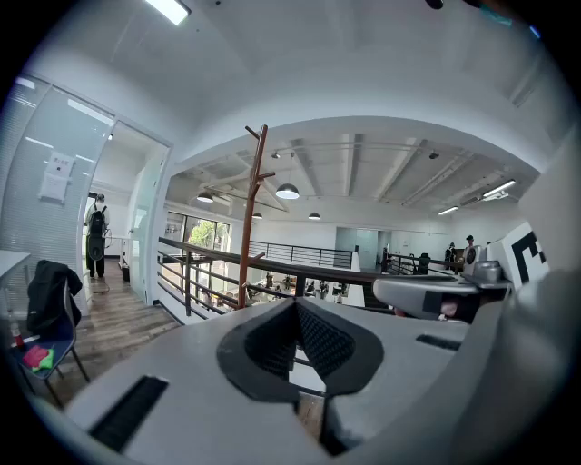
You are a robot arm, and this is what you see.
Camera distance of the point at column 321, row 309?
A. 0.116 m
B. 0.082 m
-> B. 0.082 m
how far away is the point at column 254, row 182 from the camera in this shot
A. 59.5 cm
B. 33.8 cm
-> A. 59.5 cm
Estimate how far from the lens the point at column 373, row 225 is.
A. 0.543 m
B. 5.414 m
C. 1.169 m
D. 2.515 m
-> B. 5.414 m
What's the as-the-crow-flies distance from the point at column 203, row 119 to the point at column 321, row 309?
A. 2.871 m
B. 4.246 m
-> A. 2.871 m
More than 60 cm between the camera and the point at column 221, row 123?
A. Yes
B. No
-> A. Yes
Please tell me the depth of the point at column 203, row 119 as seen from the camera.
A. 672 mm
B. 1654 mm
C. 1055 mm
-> B. 1654 mm
